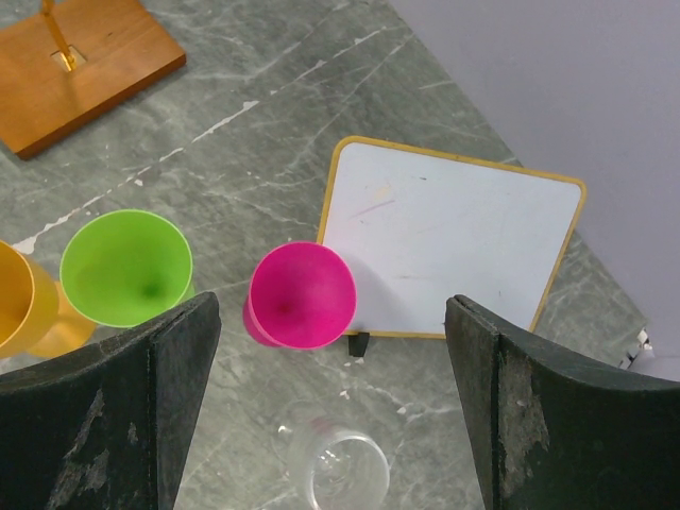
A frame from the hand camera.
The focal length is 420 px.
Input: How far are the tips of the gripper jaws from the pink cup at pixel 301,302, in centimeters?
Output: 27.2
